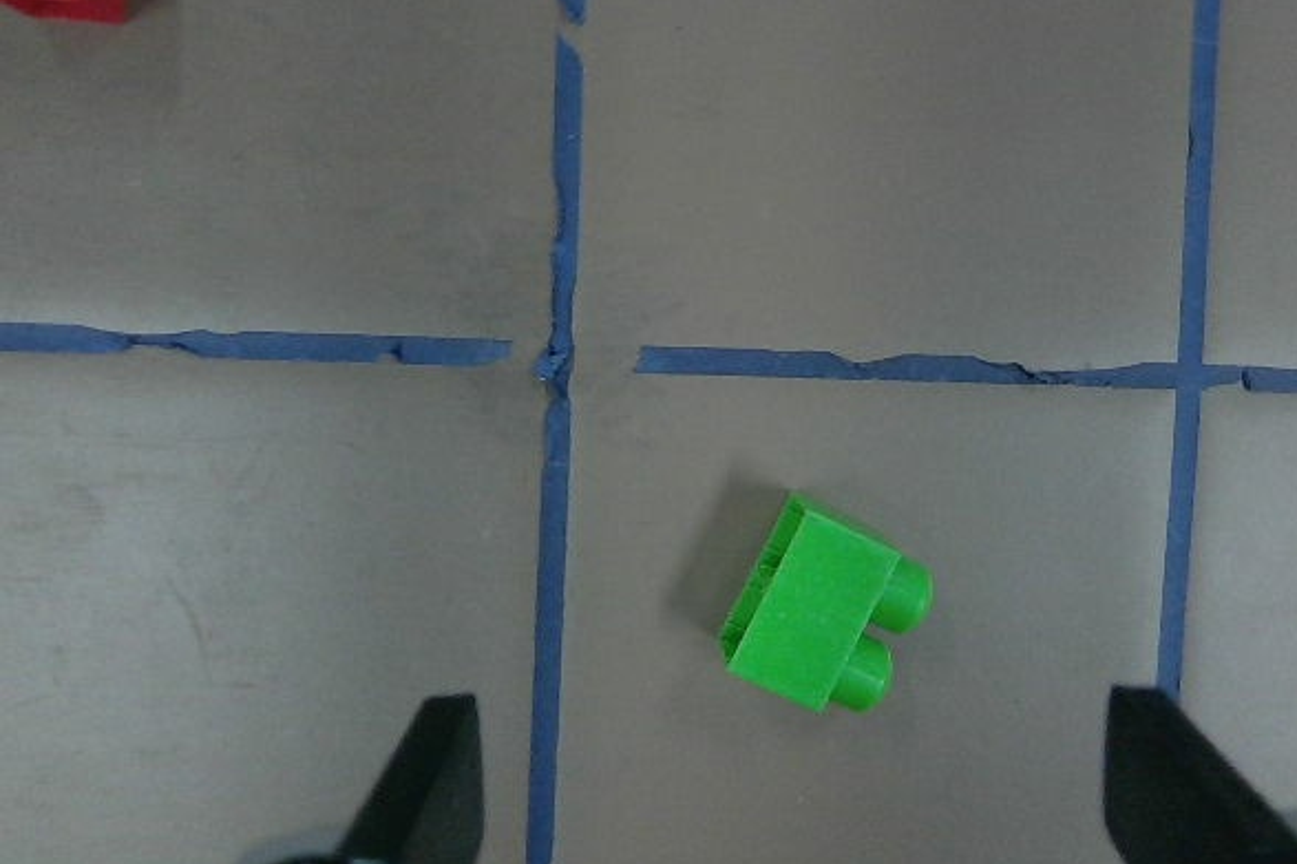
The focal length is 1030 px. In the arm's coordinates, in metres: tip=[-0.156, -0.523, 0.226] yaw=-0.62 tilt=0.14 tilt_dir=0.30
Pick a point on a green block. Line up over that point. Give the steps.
Green block: at (827, 577)
Spot straight below the gripper: (698, 500)
Error right in the image ≈ 0.041 m
Error up in the image ≈ -0.023 m
Image right, in the arm's axes = (cos(yaw), sin(yaw)) = (cos(-0.62), sin(-0.62)) = (0.814, -0.581)
Image up, in the arm's axes = (-sin(yaw), cos(yaw)) = (0.581, 0.814)
Move = error right × image right + error up × image up = 0.041 × (0.814, -0.581) + (-0.023) × (0.581, 0.814) = (0.020, -0.043) m
Target = tip + move = (-0.156, -0.523) + (0.020, -0.043) = (-0.136, -0.566) m
Length of the move = √(0.020² + (-0.043)²) = 0.047 m
Lined up before the move (within 0.02 m)? 0.047 ≥ 0.02, so no
